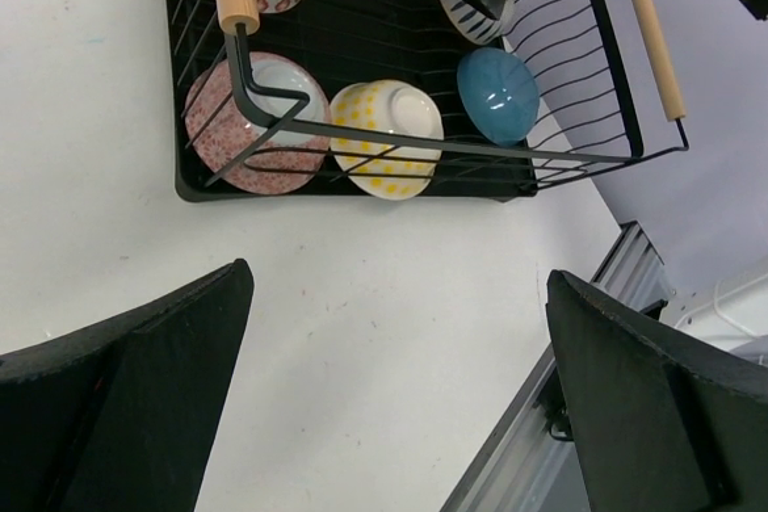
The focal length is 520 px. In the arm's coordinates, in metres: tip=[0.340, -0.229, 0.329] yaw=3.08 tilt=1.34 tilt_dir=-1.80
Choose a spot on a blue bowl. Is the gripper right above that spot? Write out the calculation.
Blue bowl: pixel (496, 85)
Spot straight below the gripper: (167, 370)
Offset right in the image ≈ 0.251 m
Offset up in the image ≈ 0.308 m
Image right, in the arm's axes = (cos(yaw), sin(yaw)) = (cos(3.08), sin(3.08)) = (-0.998, 0.062)
Image up, in the arm's axes = (-sin(yaw), cos(yaw)) = (-0.062, -0.998)
Move = offset right × image right + offset up × image up = 0.251 × (-0.998, 0.062) + 0.308 × (-0.062, -0.998) = (-0.270, -0.292) m
Target = tip + move = (0.340, -0.229) + (-0.270, -0.292) = (0.070, -0.521) m
Length of the move = √((-0.270)² + (-0.292)²) = 0.398 m
Lined up (within 0.02 m)? 0.398 ≥ 0.02, so no
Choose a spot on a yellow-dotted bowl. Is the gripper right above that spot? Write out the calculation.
Yellow-dotted bowl: pixel (395, 108)
Spot straight below the gripper: (167, 370)
Offset right in the image ≈ 0.120 m
Offset up in the image ≈ 0.221 m
Image right, in the arm's axes = (cos(yaw), sin(yaw)) = (cos(3.08), sin(3.08)) = (-0.998, 0.062)
Image up, in the arm's axes = (-sin(yaw), cos(yaw)) = (-0.062, -0.998)
Move = offset right × image right + offset up × image up = 0.120 × (-0.998, 0.062) + 0.221 × (-0.062, -0.998) = (-0.133, -0.213) m
Target = tip + move = (0.340, -0.229) + (-0.133, -0.213) = (0.207, -0.442) m
Length of the move = √((-0.133)² + (-0.213)²) = 0.251 m
Lined up (within 0.02 m)? 0.251 ≥ 0.02, so no
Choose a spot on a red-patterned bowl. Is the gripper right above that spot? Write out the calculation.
Red-patterned bowl: pixel (229, 131)
Spot straight below the gripper: (167, 370)
Offset right in the image ≈ -0.010 m (as if seen from straight overhead; perspective puts the point's pixel right of the landing spot)
Offset up in the image ≈ 0.156 m
Image right, in the arm's axes = (cos(yaw), sin(yaw)) = (cos(3.08), sin(3.08)) = (-0.998, 0.062)
Image up, in the arm's axes = (-sin(yaw), cos(yaw)) = (-0.062, -0.998)
Move = offset right × image right + offset up × image up = -0.010 × (-0.998, 0.062) + 0.156 × (-0.062, -0.998) = (0.000, -0.156) m
Target = tip + move = (0.340, -0.229) + (0.000, -0.156) = (0.340, -0.385) m
Length of the move = √(0.000² + (-0.156)²) = 0.156 m
Lined up (within 0.02 m)? 0.156 ≥ 0.02, so no
